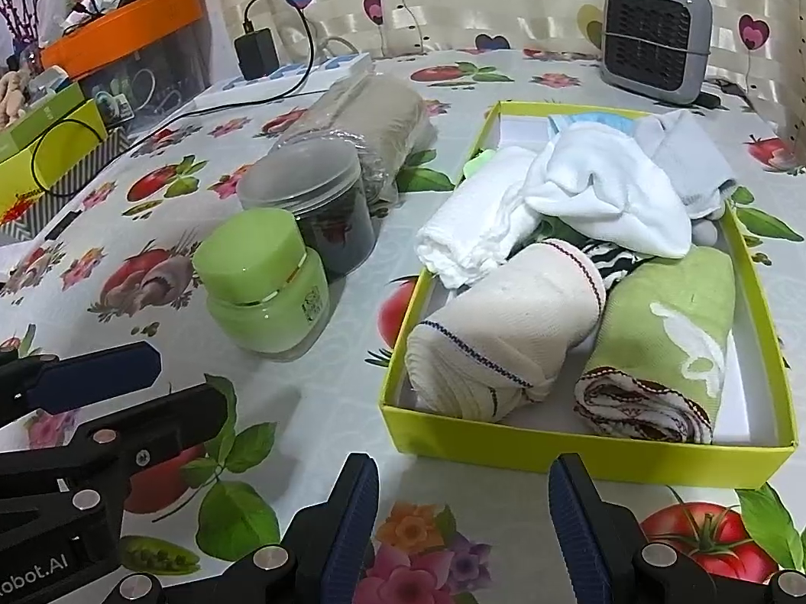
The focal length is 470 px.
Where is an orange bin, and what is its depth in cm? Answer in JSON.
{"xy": [127, 27], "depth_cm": 41.5}
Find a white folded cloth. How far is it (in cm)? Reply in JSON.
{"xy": [470, 225], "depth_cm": 19.3}
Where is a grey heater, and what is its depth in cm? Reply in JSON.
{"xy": [656, 39], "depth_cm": 35.9}
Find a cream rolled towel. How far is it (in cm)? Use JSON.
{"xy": [501, 333], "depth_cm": 15.8}
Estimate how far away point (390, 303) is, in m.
0.239
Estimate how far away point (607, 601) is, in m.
0.070
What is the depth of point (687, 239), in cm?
17.4
